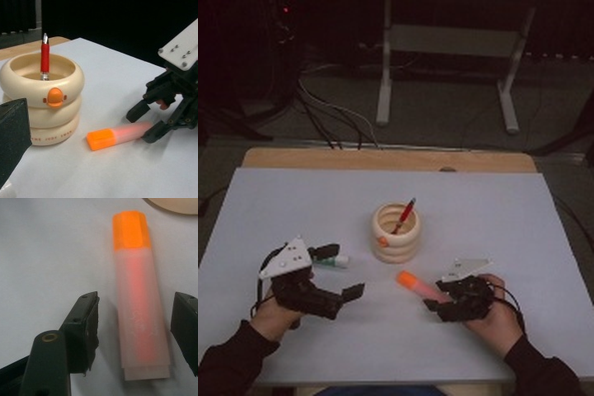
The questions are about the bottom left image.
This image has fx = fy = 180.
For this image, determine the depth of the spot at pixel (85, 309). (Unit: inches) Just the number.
3

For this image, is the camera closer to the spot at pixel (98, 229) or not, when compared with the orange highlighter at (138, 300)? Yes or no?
No

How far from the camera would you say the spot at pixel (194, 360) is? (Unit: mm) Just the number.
71

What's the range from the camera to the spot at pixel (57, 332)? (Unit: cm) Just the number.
7

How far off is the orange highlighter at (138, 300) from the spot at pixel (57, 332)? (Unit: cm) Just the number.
5

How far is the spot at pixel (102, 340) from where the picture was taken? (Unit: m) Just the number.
0.11

